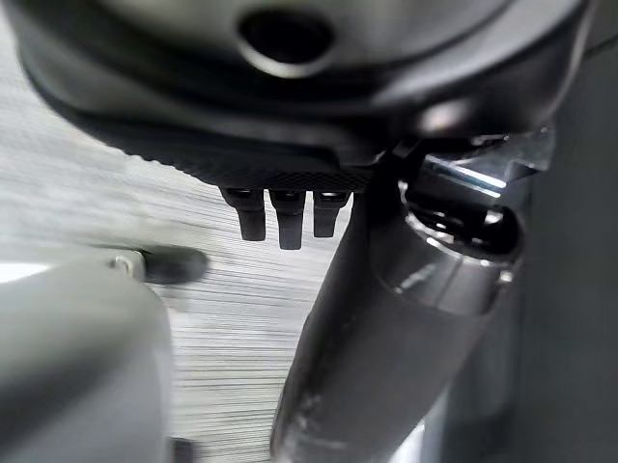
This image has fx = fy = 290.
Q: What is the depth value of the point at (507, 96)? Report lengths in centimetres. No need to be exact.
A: 5 centimetres
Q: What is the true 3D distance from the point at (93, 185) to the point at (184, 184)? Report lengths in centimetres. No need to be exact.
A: 14 centimetres
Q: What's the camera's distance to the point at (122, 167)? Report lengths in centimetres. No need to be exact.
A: 51 centimetres
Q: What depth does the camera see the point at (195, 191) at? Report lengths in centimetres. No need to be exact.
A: 56 centimetres
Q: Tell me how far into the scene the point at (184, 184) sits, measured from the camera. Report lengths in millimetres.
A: 552 millimetres
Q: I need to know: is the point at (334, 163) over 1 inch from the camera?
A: yes
